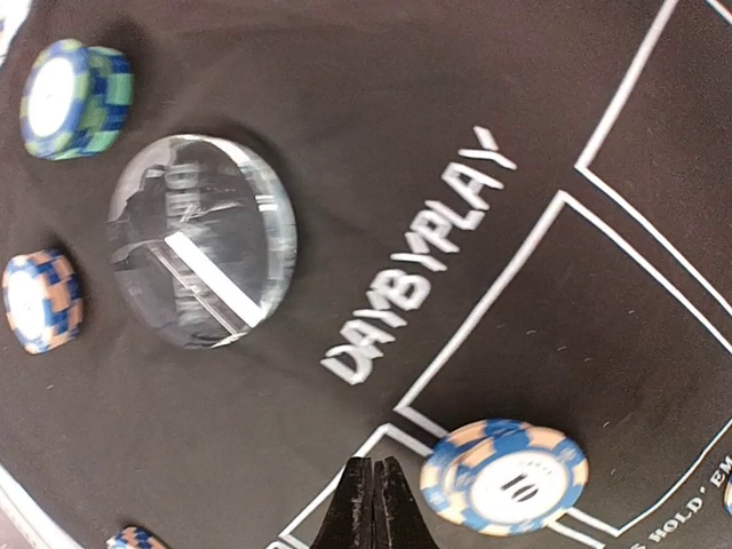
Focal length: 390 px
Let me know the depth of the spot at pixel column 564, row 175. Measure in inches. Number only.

3.2

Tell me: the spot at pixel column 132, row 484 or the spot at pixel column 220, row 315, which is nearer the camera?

spot at pixel column 220, row 315

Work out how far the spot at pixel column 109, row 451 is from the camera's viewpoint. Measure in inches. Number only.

5.5

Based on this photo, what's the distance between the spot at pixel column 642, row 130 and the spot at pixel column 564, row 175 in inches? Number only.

1.0

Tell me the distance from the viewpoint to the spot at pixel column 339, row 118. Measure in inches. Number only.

3.6

